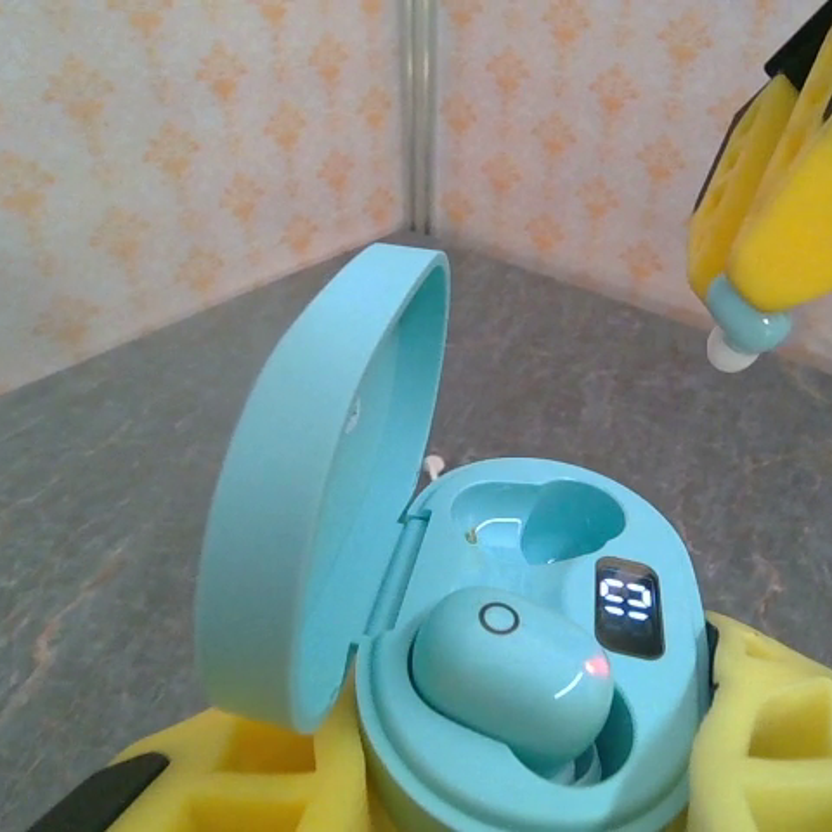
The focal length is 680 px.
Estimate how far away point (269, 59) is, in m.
0.710
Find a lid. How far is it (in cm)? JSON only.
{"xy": [325, 458], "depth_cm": 5.3}
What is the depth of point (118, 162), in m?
0.616
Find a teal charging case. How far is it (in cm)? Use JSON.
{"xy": [328, 562], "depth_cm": 7.7}
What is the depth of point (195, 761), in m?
0.062
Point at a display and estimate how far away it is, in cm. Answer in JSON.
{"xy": [628, 602], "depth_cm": 8.2}
